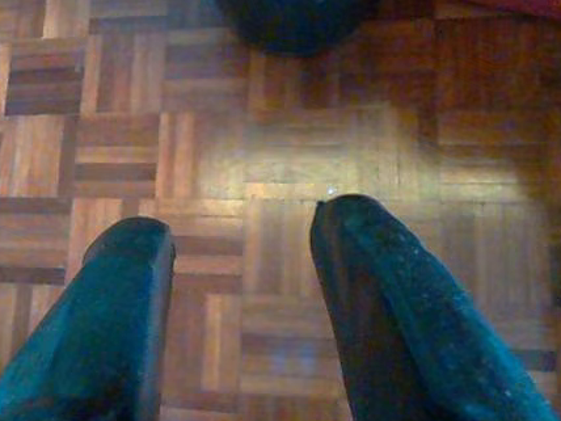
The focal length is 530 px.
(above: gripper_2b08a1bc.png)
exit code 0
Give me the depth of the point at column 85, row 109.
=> 77.0 cm.
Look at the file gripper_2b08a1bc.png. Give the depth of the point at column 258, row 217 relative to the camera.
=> 72.1 cm.
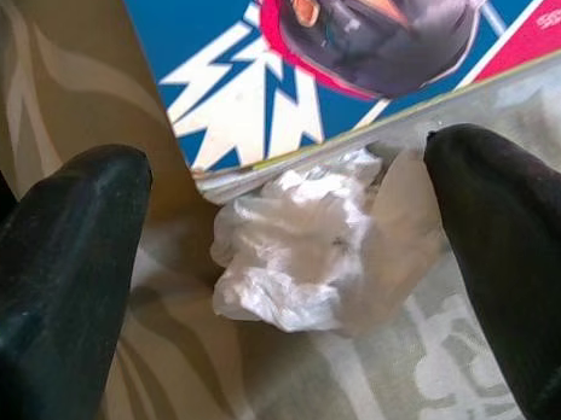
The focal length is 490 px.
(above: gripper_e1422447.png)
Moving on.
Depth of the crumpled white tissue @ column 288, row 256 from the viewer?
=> 9.7 cm.
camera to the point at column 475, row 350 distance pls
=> 10.0 cm.
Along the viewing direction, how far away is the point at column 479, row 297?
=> 8.8 cm.
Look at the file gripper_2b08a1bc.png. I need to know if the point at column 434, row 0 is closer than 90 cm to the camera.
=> Yes.
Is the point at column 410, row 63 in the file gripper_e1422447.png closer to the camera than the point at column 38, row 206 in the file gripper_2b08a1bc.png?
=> Yes.
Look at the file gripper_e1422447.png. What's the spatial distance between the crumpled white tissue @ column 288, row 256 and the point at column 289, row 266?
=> 0.2 cm.
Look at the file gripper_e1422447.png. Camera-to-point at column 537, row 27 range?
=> 9.5 cm.
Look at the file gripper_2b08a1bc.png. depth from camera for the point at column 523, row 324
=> 67.7 cm.
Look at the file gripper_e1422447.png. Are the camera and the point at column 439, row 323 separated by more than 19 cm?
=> No.
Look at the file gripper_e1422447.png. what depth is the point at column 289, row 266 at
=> 9.7 cm.
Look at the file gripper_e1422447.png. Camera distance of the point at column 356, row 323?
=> 9.8 cm.
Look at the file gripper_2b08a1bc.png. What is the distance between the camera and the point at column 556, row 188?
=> 69.1 cm.
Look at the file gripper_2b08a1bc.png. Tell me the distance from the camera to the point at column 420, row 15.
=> 73.4 cm.
